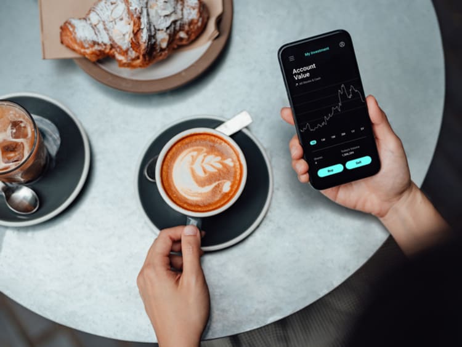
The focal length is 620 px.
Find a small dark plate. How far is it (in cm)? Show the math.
Pixel: (230, 217)
Edge pixels: (137, 175), (269, 201)
Apparent size = √((269 − 137)² + (201 − 175)²) = 135 px
Actual size ≈ 14.7 cm
Depth = focal length × actual size ÷ apparent size = 620 × 14.7 ÷ 135 = 67.5 cm
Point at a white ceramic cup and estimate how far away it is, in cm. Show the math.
Pixel: (180, 208)
Edge pixels: (187, 221), (209, 128)
Apparent size = √((209 − 187)² + (221 − 128)²) = 96 px
Actual size ≈ 10.1 cm
Depth = focal length × actual size ÷ apparent size = 620 × 10.1 ÷ 96 = 65.2 cm
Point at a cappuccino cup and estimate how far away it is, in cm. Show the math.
Pixel: (201, 173)
Edge pixels: (172, 208), (229, 136)
Apparent size = √((229 − 172)² + (208 − 136)²) = 92 px
Actual size ≈ 9.8 cm
Depth = focal length × actual size ÷ apparent size = 620 × 9.8 ÷ 92 = 66.0 cm
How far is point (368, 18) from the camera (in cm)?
74.0
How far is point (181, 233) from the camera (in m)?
0.648
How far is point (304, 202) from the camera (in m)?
0.706
